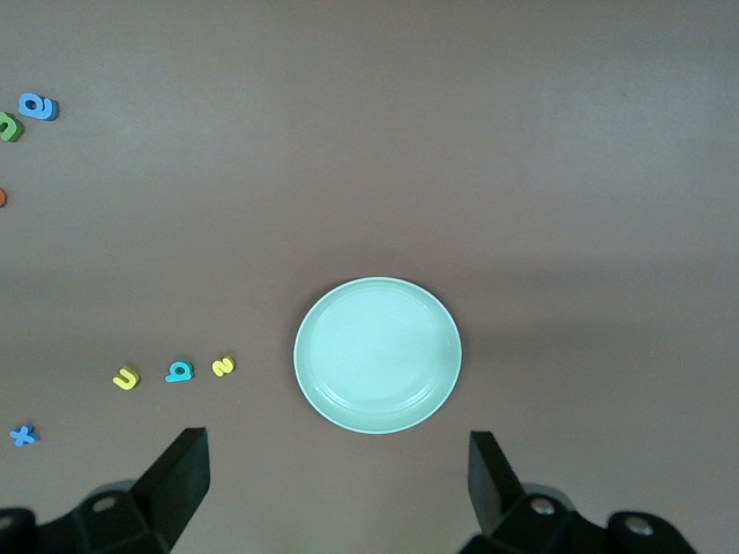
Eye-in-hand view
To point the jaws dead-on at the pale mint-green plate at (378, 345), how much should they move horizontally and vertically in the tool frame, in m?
The gripper should go 0.022 m to the right and 0.067 m down.
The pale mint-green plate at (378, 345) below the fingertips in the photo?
No.
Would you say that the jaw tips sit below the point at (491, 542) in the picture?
No.
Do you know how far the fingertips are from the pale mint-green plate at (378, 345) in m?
Around 0.386 m, I'd say.
